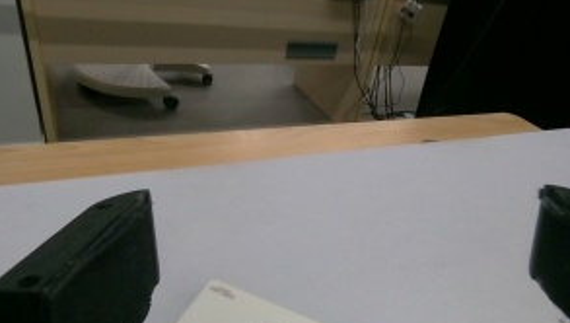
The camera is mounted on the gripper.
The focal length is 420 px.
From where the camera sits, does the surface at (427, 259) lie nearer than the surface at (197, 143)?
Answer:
Yep.
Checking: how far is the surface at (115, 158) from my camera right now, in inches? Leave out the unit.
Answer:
16.3
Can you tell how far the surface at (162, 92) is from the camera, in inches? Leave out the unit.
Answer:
69.5
